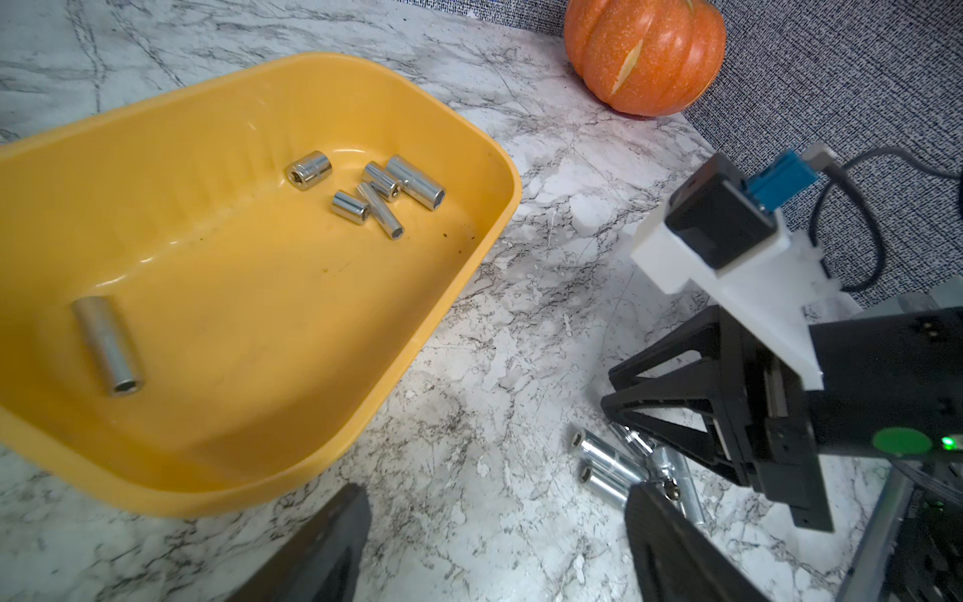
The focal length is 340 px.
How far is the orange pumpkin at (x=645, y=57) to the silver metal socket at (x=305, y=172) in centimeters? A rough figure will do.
40 centimetres

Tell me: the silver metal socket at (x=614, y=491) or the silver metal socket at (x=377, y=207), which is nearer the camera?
The silver metal socket at (x=614, y=491)

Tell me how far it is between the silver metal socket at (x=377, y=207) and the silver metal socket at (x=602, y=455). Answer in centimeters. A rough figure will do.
20 centimetres

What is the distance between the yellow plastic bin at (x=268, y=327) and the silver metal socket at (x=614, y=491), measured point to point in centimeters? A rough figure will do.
21 centimetres

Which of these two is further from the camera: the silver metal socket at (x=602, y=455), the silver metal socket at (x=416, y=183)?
The silver metal socket at (x=416, y=183)

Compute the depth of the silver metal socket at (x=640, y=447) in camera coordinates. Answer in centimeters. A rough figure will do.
22 centimetres

